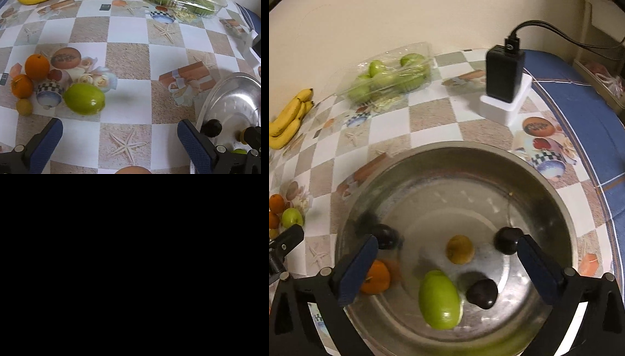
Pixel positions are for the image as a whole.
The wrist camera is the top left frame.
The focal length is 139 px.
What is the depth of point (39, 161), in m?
0.063
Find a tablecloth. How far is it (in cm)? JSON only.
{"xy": [127, 59], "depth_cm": 20.6}
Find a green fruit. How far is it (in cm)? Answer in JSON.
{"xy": [84, 99], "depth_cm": 15.1}
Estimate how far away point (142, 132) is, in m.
0.166
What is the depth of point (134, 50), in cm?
21.2
